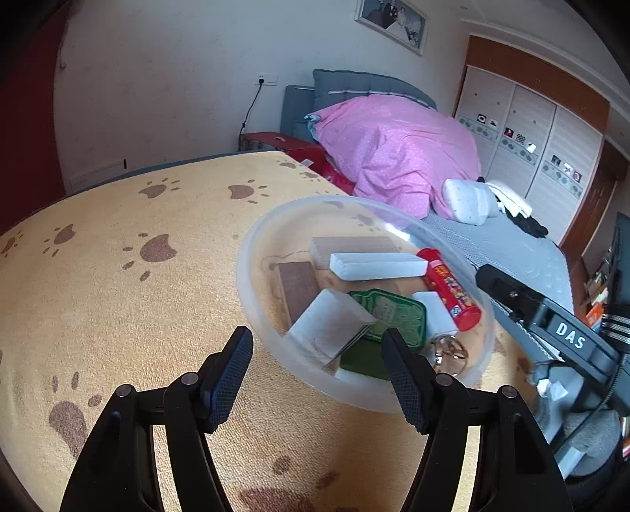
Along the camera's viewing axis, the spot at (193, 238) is 21.5 centimetres out.
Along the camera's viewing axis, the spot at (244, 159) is 38.6 centimetres out.
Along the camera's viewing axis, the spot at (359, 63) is 145.5 centimetres out.
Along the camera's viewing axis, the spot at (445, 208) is 106.5 centimetres out.
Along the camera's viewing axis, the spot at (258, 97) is 127.4 centimetres out.
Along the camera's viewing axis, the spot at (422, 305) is 17.0 centimetres out.
